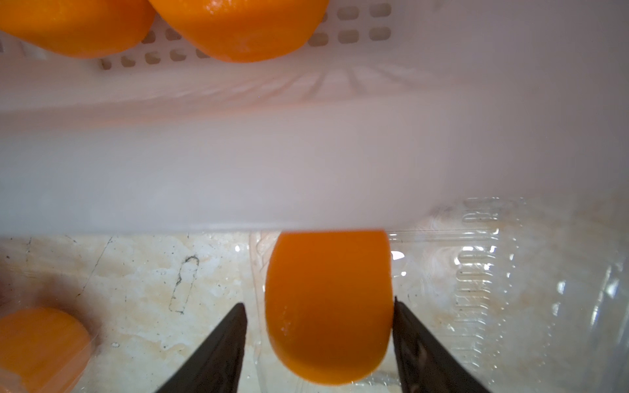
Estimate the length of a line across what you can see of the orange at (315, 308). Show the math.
Physical size: about 5.4 cm
Edges: (265, 309), (393, 307)
Size in pixels = sqrt((393 - 265)^2 + (309 - 307)^2) = 128 px
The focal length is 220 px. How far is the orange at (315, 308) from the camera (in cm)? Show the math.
Depth = focal length * physical size / size in pixels = 220 * 5.4 / 128 = 9.3 cm
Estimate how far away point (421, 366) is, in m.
0.074
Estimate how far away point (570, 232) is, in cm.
13.7
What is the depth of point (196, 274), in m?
0.171
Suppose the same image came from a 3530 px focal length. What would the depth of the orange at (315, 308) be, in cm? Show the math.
Depth = focal length * physical size / size in pixels = 3530 * 5.4 / 128 = 148.9 cm
